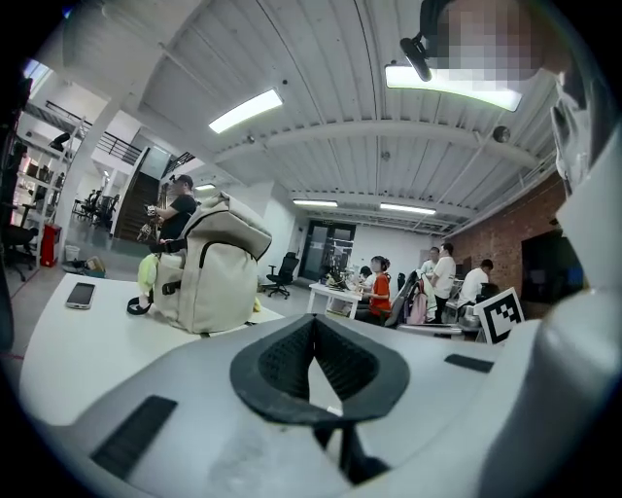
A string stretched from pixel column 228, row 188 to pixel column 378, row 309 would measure 4.90m.
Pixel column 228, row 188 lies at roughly 4.04m from the camera.
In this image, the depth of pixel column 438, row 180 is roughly 2.04m.
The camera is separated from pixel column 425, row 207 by 2.52m.
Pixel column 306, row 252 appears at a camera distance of 5.20m.
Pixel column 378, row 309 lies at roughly 1.64m from the camera.
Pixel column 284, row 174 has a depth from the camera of 3.30m.
